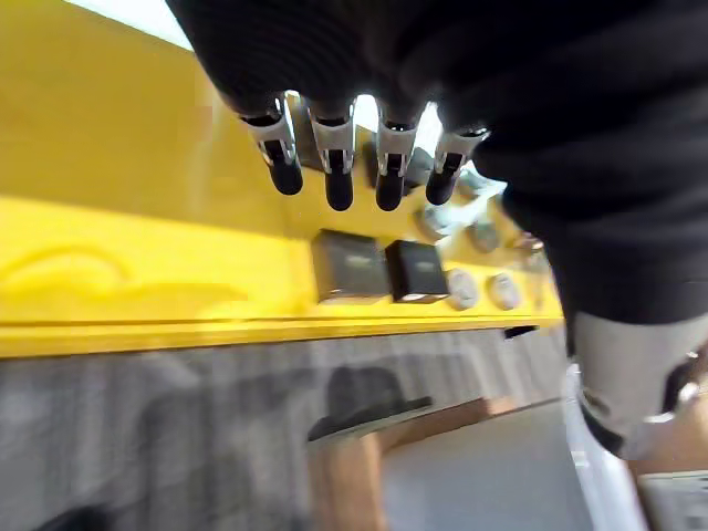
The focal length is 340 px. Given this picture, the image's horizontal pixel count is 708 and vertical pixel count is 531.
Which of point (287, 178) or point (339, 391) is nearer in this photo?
point (287, 178)

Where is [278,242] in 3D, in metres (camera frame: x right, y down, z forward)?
(-0.117, -0.059, 0.484)

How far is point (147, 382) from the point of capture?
50.0cm

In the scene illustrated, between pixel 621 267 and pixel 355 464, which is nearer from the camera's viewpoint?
pixel 621 267

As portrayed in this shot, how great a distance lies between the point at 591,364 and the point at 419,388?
68.6cm

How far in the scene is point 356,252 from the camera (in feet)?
1.743

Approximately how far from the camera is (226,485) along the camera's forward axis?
0.505 meters

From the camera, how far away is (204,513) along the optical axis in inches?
18.77

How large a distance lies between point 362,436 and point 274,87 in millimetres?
485

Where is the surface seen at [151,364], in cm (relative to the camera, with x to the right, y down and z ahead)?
(-31.0, 11.8, 51.0)

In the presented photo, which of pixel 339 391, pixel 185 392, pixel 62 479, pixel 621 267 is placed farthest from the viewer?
pixel 339 391

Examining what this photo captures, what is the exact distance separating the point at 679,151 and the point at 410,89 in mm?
57

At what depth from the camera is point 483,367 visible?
95.4cm

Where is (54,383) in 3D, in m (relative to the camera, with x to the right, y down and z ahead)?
(-0.393, 0.127, 0.442)

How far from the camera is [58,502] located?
0.400 metres

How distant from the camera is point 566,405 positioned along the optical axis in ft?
0.905

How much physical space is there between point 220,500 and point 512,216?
0.563m

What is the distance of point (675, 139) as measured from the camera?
6.9cm

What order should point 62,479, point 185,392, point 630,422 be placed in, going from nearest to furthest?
point 630,422, point 62,479, point 185,392

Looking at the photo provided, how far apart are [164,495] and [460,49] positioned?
1.914 ft

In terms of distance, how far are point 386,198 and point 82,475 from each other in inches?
20.30

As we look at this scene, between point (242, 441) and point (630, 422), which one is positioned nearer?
point (630, 422)

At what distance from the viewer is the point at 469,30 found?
0.184 feet
